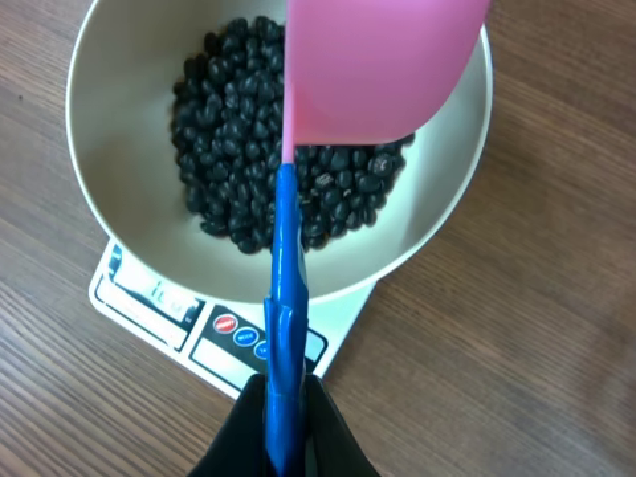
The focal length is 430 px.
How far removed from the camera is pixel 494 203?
255 millimetres

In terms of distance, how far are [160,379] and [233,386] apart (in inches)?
2.26

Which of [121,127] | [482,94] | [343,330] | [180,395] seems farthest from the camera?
[180,395]

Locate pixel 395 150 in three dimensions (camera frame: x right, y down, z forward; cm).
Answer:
(3.8, -4.3, 21.4)

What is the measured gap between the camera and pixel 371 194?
0.700ft

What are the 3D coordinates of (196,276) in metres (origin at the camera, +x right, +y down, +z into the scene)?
(-0.051, 0.016, 0.179)

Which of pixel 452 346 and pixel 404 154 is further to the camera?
pixel 452 346

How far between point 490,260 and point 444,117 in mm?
100

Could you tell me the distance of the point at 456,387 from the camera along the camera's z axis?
0.835ft

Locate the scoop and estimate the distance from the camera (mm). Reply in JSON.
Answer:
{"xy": [382, 60], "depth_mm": 100}

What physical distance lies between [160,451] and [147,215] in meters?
0.168

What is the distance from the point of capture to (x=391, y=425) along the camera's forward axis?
257mm

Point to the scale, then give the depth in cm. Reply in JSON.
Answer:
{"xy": [204, 330], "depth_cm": 25.0}

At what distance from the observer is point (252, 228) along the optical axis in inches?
8.58

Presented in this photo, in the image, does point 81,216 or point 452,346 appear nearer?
point 452,346

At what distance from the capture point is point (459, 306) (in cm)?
25.6

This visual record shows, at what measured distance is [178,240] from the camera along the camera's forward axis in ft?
0.659

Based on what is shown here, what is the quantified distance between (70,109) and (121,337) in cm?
16.1

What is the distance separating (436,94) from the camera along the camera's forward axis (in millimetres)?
110

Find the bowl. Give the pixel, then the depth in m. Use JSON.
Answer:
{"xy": [85, 126], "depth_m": 0.177}
